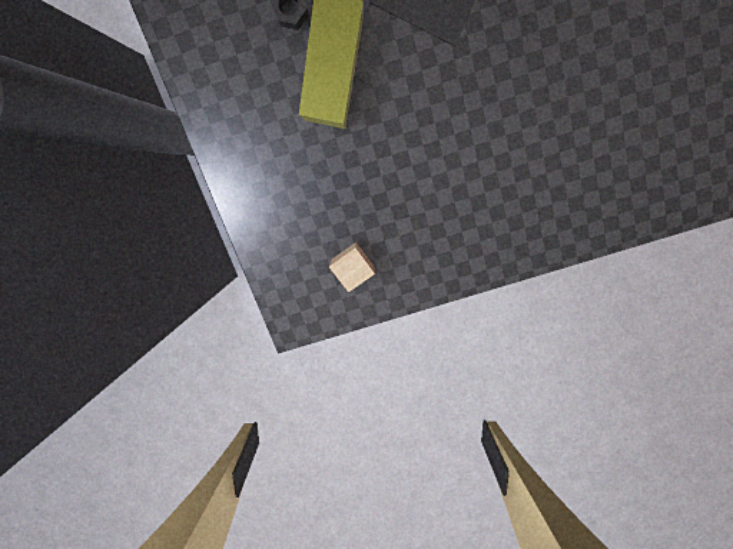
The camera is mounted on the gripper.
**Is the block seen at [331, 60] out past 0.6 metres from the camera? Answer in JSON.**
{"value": false}

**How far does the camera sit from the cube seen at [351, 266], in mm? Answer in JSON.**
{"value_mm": 427}

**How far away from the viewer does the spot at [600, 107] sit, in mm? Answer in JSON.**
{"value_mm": 421}

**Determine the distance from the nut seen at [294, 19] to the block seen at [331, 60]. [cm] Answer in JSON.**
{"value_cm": 6.6}

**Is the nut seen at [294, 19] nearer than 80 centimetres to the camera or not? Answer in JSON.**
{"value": true}

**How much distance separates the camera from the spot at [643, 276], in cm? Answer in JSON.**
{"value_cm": 129.7}

